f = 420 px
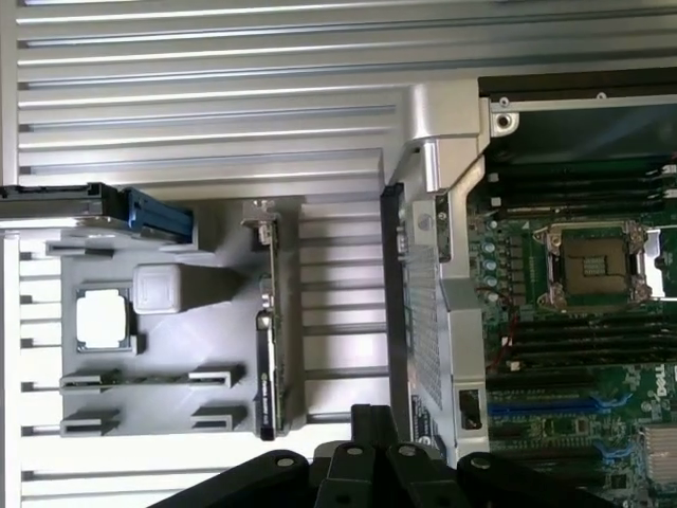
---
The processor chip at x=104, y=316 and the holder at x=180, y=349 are 7.1 cm apart.
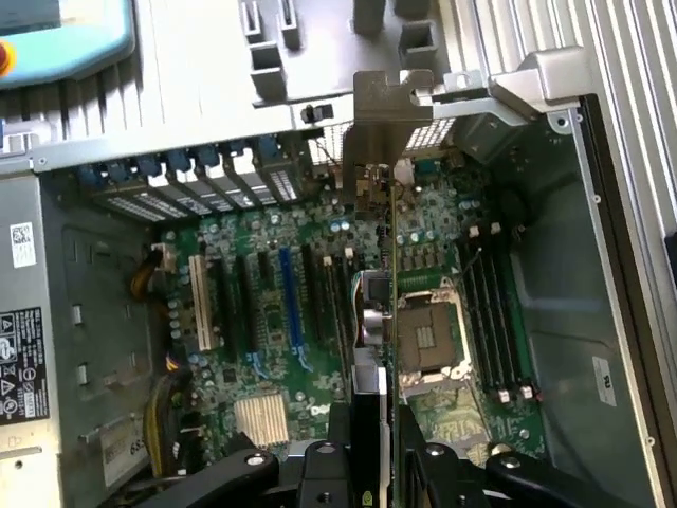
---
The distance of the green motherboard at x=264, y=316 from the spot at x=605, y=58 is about 43.5 cm.
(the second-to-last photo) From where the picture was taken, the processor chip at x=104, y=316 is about 36.2 cm away.
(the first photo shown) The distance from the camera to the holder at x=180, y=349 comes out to 37.4 cm.
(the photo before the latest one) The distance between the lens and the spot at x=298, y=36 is 38.8 cm.
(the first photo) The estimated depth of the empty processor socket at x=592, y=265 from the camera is 35.4 cm.
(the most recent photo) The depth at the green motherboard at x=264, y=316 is 38.7 cm.
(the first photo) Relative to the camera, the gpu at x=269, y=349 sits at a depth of 29.6 cm.
